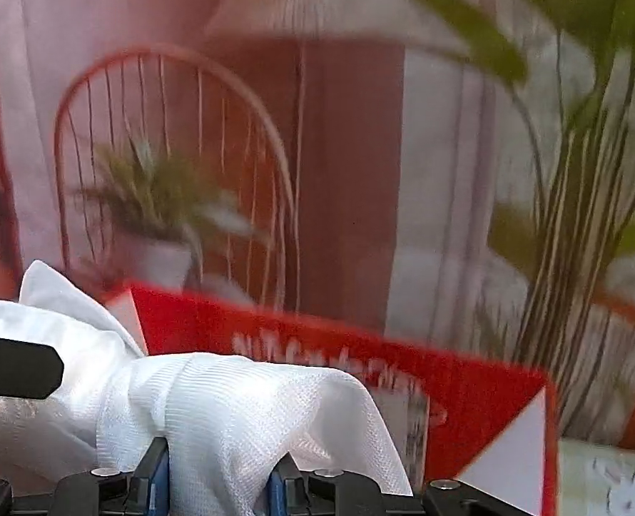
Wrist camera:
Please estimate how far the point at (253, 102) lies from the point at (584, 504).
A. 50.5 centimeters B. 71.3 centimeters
A
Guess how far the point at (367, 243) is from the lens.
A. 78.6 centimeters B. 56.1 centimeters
B
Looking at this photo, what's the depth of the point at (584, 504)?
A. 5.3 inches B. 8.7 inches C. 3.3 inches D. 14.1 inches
D
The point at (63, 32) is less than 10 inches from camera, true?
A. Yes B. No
B
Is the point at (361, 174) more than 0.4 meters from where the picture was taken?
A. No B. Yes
B
